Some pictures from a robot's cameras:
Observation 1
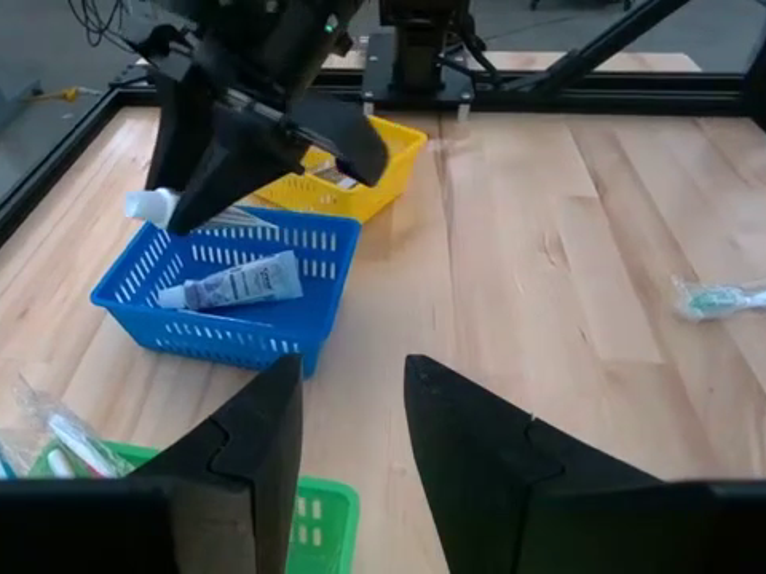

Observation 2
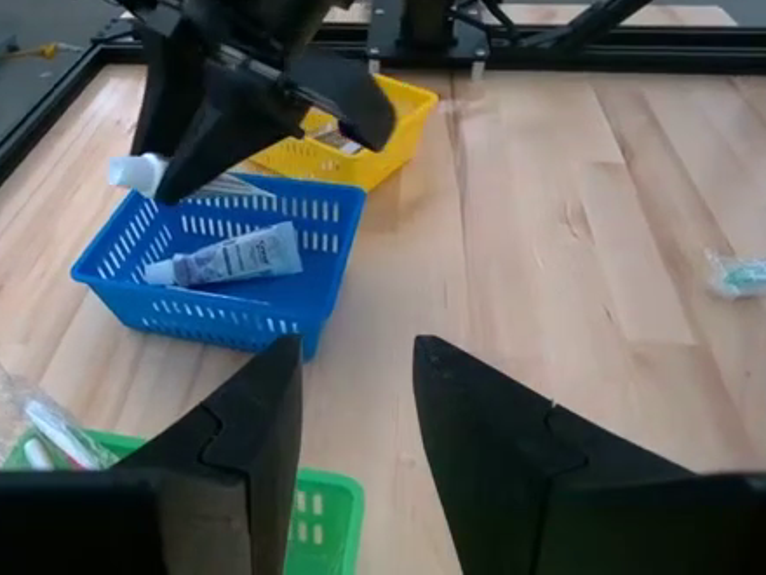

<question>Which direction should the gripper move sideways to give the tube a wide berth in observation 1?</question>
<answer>right</answer>
